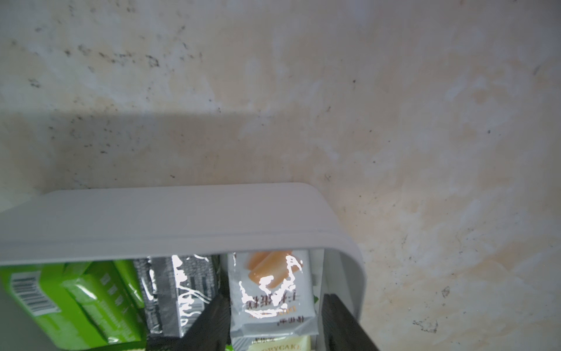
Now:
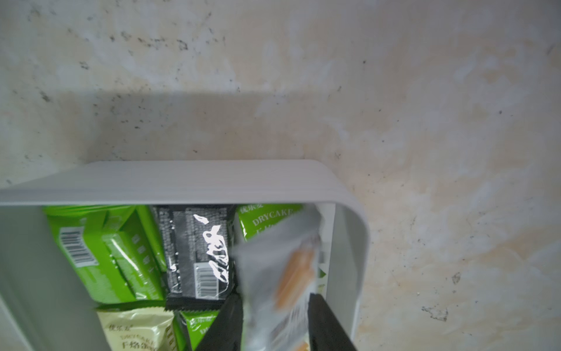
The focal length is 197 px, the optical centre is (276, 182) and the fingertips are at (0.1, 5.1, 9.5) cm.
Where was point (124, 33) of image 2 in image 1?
[81, 46]
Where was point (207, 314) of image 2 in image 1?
out of view
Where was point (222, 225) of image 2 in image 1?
[207, 260]
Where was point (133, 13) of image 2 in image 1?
[91, 25]
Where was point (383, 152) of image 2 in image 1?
[374, 173]
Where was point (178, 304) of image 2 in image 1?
[161, 343]
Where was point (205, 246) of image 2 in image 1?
[189, 283]
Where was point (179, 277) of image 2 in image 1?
[160, 317]
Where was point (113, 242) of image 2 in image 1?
[77, 286]
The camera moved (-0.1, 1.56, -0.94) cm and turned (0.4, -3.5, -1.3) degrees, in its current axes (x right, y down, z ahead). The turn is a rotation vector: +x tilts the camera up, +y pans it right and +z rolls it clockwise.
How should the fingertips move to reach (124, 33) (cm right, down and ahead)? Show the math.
Same point in image 1: (81, 46)
Lens distortion: small, but non-square pixels can throw off triangulation
Depth ≈ 10.9 cm
Right of the camera ≈ -8.5 cm
Down from the camera ≈ -7.7 cm
Offset = (right, down, depth) − fingertips = (-8.5, -7.7, 10.9) − (0.1, 5.1, 9.5) = (-8.6, -12.8, 1.4) cm
Is that point where the fingertips would close? no
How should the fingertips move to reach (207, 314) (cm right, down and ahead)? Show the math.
Same point in image 1: out of view, so can't triangulate
Depth ≈ 13.4 cm
Right of the camera ≈ -4.7 cm
Down from the camera ≈ 8.4 cm
Offset = (right, down, depth) − fingertips = (-4.7, 8.4, 13.4) − (0.1, 5.1, 9.5) = (-4.8, 3.3, 3.9) cm
Is that point where the fingertips would close? no
